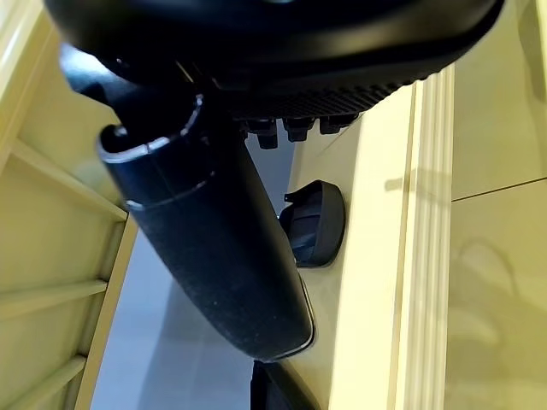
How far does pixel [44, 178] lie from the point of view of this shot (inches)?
Approx. 10.6 in.
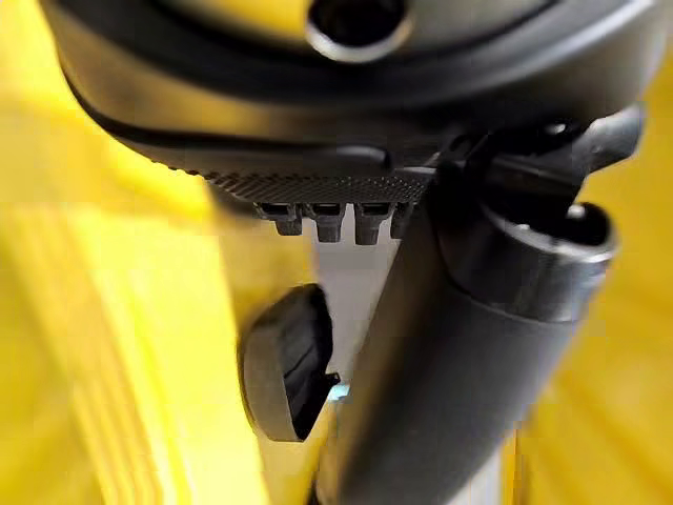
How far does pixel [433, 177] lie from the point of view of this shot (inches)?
Approx. 2.7 in.
